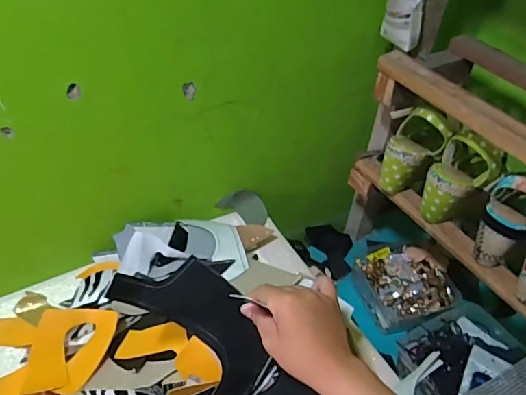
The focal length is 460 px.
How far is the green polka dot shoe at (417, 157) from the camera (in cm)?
71.8
